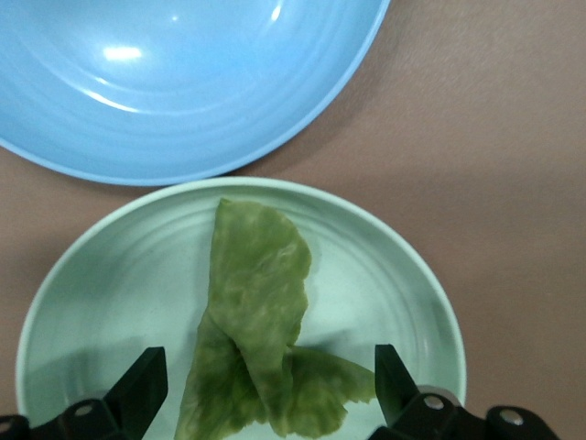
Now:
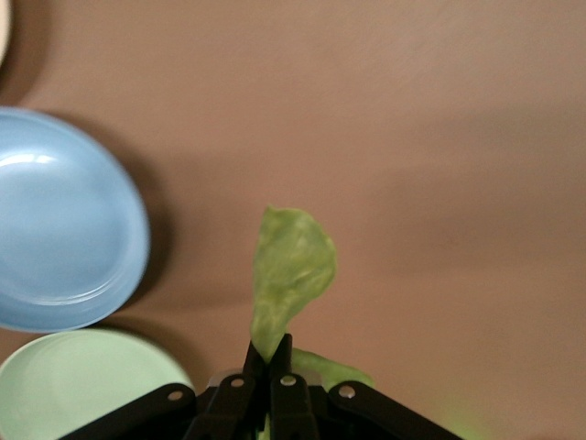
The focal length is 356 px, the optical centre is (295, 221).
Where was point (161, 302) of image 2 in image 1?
[378, 147]
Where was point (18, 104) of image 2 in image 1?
out of view
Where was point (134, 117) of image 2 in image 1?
out of view
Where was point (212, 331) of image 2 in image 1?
[478, 218]
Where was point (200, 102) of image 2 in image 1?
out of view
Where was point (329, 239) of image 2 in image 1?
moved
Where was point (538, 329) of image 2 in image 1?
out of view
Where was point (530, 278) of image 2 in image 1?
out of view
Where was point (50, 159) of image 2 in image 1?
out of view
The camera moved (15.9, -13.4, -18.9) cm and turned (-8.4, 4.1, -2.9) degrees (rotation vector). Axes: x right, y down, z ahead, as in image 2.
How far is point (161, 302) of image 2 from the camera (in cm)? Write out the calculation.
Same point in image 1: (378, 147)
Lens distortion: small
Without the rotation = (378, 147) rotated by (8.4, -4.1, 2.9) degrees = (359, 96)
Shift in y = 96 − 302 = -206 px
Pixels from centre = 96 − 221 = -125 px
Depth = (focal length × move down − pixels from centre × move ahead) / shift = (356 × (-13.4) − (-125) × (-18.9)) / (-206) = (-4770.4 − 2362.5) / (-206) = -7132.9 / (-206) = 34.6 cm
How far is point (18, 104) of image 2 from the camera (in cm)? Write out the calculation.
Same point in image 1: out of view, so can't triangulate
Depth by eye ≈ 28.0 cm
